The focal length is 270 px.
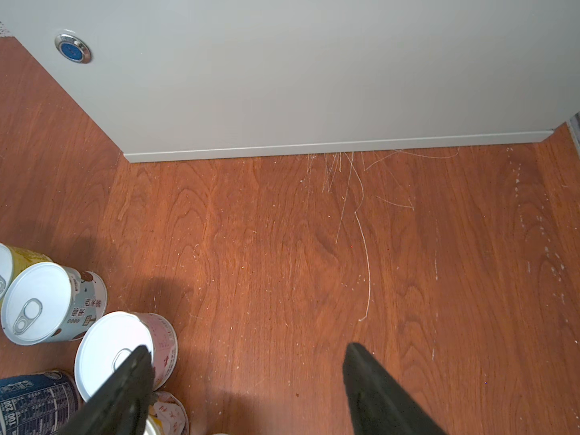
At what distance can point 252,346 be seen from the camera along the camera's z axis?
29.0 cm

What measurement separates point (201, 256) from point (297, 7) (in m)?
0.253

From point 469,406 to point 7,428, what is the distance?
0.396 meters

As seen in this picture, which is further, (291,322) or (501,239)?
(501,239)

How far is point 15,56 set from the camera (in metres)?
0.426

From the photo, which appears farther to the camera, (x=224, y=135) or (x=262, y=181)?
(x=262, y=181)

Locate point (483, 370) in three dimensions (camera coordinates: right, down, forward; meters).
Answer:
(0.180, 0.135, 0.295)

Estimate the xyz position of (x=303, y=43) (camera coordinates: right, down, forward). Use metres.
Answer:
(0.010, -0.134, 0.220)

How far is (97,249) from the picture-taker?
316 millimetres

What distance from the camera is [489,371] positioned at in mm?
296

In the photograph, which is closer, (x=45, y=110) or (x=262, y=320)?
(x=262, y=320)

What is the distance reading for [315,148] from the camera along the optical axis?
1.166ft

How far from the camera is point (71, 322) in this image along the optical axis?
0.246m

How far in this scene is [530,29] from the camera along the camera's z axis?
23.4cm

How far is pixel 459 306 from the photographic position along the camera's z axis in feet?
1.026

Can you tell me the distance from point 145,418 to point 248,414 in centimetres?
22.9

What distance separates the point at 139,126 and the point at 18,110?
30.9cm
